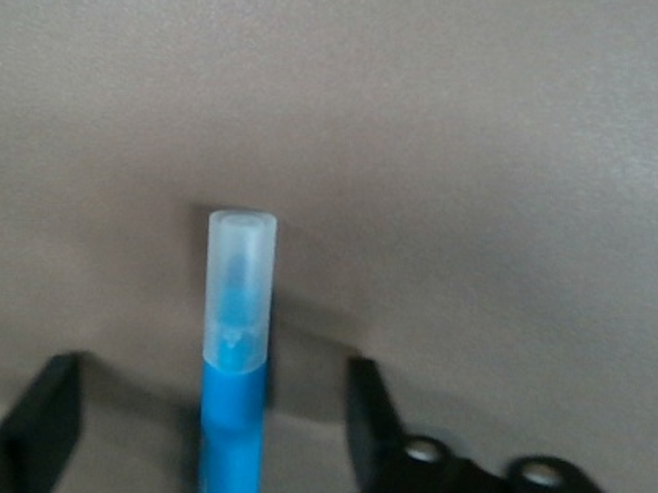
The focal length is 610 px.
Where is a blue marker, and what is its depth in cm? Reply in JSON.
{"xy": [231, 414], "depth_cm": 14.5}
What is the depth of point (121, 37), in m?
0.139
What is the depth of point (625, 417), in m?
0.153
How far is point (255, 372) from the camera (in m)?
0.145
